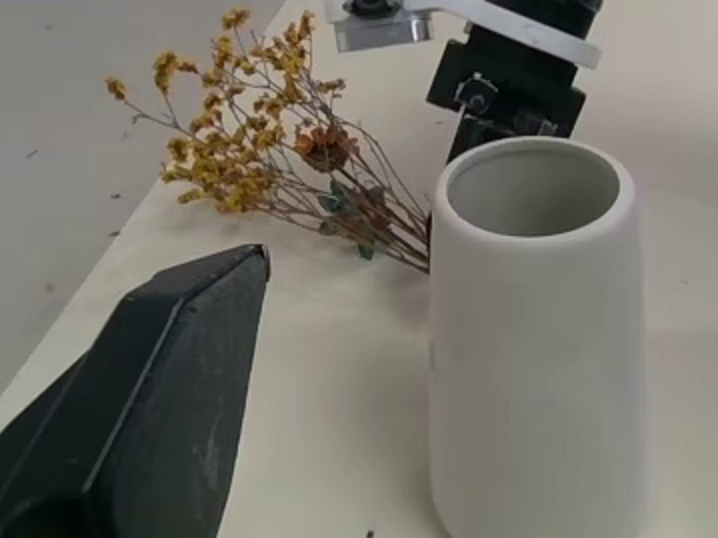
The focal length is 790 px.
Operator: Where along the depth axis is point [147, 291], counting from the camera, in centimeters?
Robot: about 8.3 cm
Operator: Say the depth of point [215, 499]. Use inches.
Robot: about 3.3 in
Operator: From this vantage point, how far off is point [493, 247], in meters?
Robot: about 0.203 m
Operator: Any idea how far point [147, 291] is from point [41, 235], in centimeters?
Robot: about 42.5 cm
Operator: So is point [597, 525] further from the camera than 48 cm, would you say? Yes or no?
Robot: no
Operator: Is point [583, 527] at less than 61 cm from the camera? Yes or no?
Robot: yes
